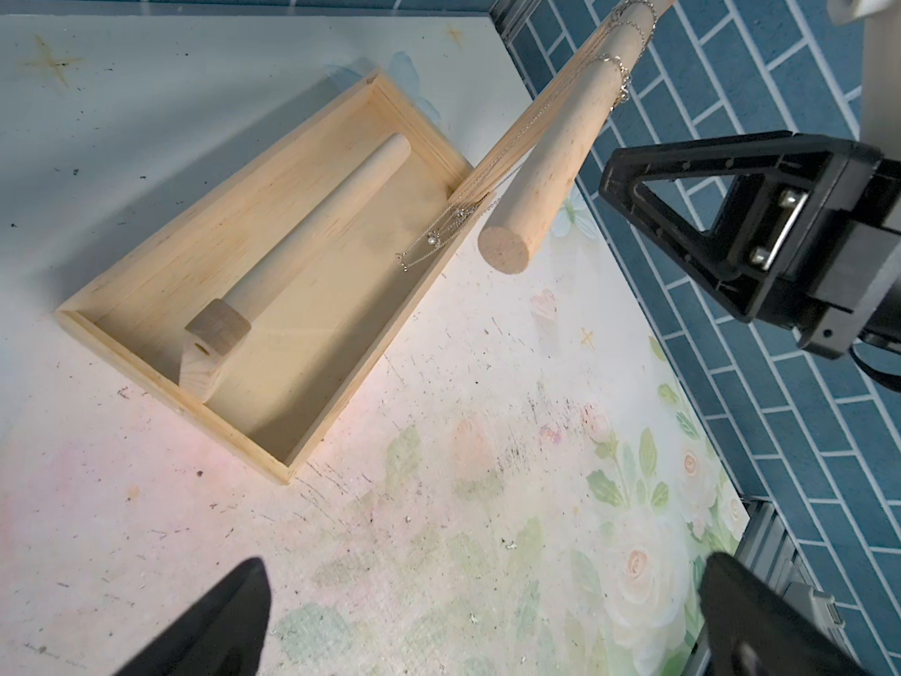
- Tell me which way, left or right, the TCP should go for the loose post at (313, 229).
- left
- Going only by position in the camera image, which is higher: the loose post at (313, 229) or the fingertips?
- the loose post at (313, 229)
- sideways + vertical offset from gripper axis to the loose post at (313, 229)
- 79mm left; 28mm up
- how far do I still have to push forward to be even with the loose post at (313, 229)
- 134mm
